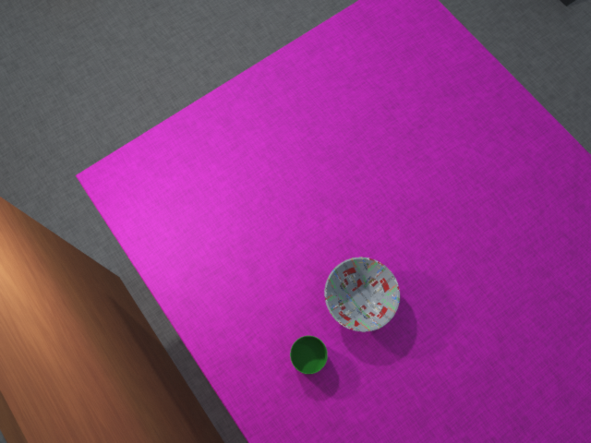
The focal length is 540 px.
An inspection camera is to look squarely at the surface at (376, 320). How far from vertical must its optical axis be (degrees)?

52°

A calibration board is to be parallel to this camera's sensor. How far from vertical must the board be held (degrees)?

72°

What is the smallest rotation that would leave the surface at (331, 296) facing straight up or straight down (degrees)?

52°

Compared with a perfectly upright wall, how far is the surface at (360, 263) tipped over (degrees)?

38°

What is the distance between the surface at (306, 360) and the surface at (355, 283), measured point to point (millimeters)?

194 millimeters

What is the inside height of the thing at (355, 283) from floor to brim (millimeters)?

60 millimeters

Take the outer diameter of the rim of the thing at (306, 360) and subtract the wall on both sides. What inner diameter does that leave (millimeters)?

73 millimeters

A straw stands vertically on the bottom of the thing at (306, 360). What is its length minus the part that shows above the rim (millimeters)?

42 millimeters

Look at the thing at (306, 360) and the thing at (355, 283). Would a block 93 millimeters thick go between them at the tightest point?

no

